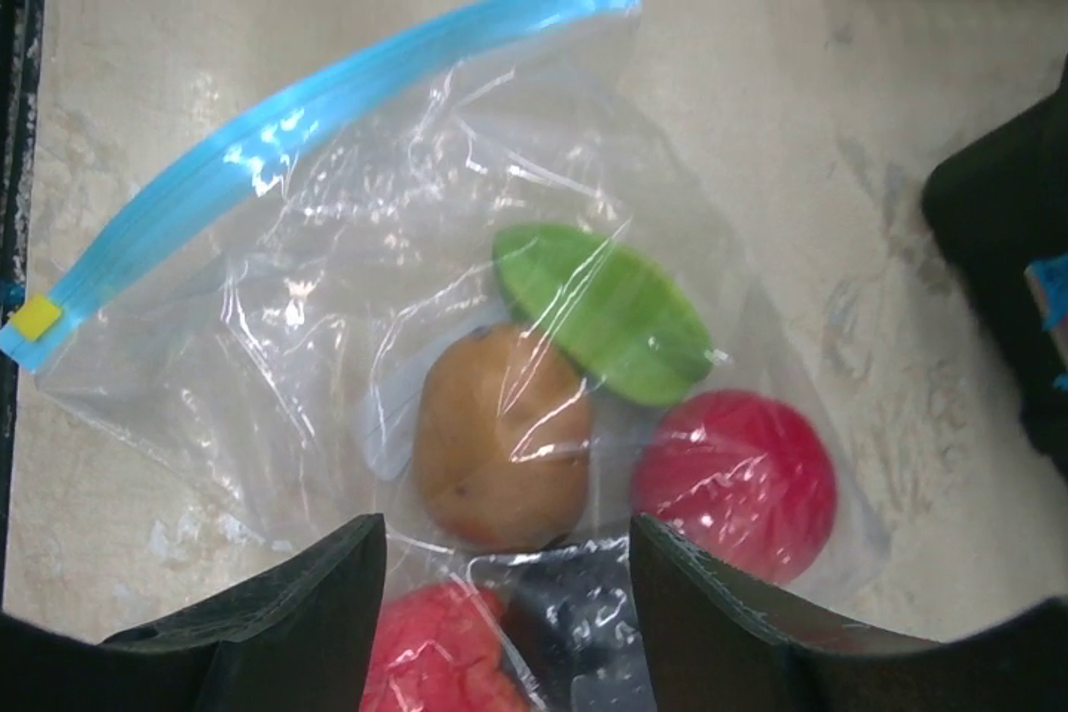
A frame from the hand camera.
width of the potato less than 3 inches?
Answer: yep
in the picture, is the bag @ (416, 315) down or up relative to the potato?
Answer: up
